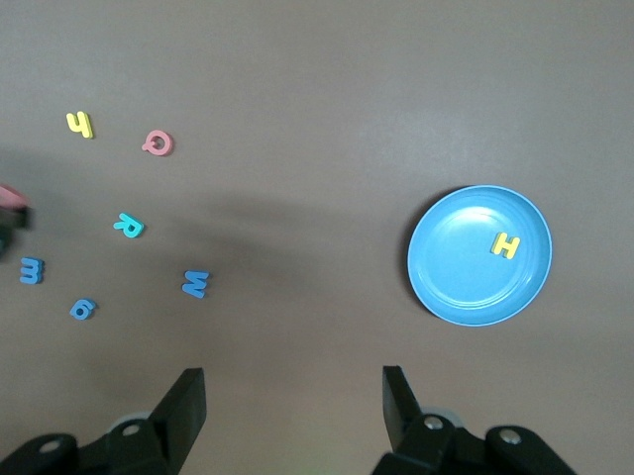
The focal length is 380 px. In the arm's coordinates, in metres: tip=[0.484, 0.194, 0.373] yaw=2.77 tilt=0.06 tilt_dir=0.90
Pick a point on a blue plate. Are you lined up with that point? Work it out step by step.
Blue plate: at (480, 246)
Spot straight below the gripper: (313, 236)
Gap right in the image ≈ 0.235 m
Gap up in the image ≈ -0.017 m
Image right, in the arm's axes = (cos(yaw), sin(yaw)) = (cos(2.77), sin(2.77)) = (-0.932, 0.363)
Image up, in the arm's axes = (-sin(yaw), cos(yaw)) = (-0.363, -0.932)
Move = gap right · image right + gap up · image up = 0.235 · (-0.932, 0.363) + (-0.017) · (-0.363, -0.932) = (-0.213, 0.101) m
Target = tip + move = (0.484, 0.194) + (-0.213, 0.101) = (0.271, 0.295) m
Distance to move = √((-0.213)² + 0.101²) = 0.236 m
Lined up (within 0.02 m)? 0.236 ≥ 0.02, so no
